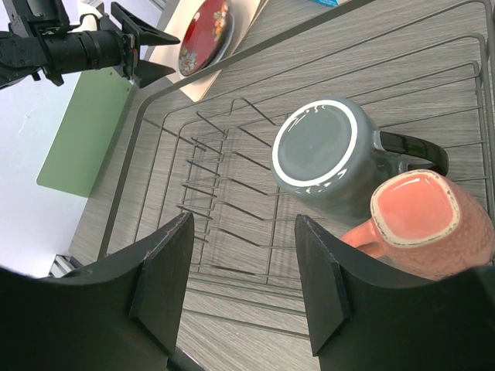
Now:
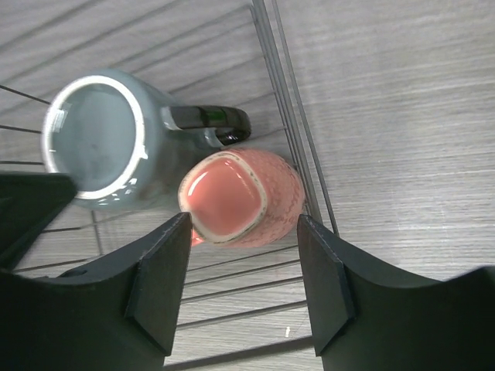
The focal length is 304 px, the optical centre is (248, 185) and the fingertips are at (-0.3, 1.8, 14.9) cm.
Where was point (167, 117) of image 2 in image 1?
[376, 138]
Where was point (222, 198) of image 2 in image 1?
[413, 206]
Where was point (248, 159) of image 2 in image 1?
[447, 181]
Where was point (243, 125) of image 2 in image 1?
[441, 162]
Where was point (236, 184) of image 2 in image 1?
[431, 197]
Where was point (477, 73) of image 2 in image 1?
out of view
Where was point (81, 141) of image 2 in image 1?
[303, 142]
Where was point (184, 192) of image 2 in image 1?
[378, 195]
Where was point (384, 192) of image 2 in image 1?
out of view
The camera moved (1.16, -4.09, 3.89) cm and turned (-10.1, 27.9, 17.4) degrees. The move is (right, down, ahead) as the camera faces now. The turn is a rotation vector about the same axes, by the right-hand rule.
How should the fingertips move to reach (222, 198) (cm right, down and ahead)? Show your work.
In image 1: (413, 206)
Lens distortion: small
With the camera's turn undone = (413, 206) rotated by (10.1, -27.9, -17.4) degrees = (245, 129)
Parallax in y = 129 − 198 = -69 px
Pixels from centre = 129 − 185 = -56 px
Depth = (focal length × move down − pixels from centre × move ahead) / parallax = (304 × (-4.09) − (-56) × 3.89) / (-69) = (-1243.36 − (-217.84)) / (-69) = -1025.52 / (-69) = 14.9 cm
Right of the camera = (x − centre x) × depth / focal length = (222 − 248) × 14.9 / 304 = -1.3 cm
Down from the camera = (y − centre y) × depth / focal length = (198 − 185) × 14.9 / 304 = 0.6 cm
From the fingertips = (right, down, depth) − fingertips = (-1.3, 0.6, 14.9) − (-0.3, 1.8, 14.9) = (-1.0, -1.2, 0.0) cm
Between the fingers? maybe
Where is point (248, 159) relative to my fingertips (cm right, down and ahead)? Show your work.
In image 1: (447, 181)
Lens distortion: small
With the camera's turn undone = (447, 181) rotated by (10.1, -27.9, -17.4) degrees = (265, 100)
Parallax in y = 100 − 159 = -59 px
Pixels from centre = 100 − 185 = -85 px
Depth = (focal length × move down − pixels from centre × move ahead) / parallax = (304 × (-4.09) − (-85) × 3.89) / (-59) = (-1243.36 − (-330.65)) / (-59) = -912.71 / (-59) = 15.5 cm
Right of the camera = (x − centre x) × depth / focal length = (248 − 248) × 15.5 / 304 = 0.0 cm
Down from the camera = (y − centre y) × depth / focal length = (159 − 185) × 15.5 / 304 = -1.3 cm
From the fingertips = (right, down, depth) − fingertips = (0.0, -1.3, 15.5) − (-0.3, 1.8, 14.9) = (0.3, -3.1, 0.6) cm
Between the fingers? no
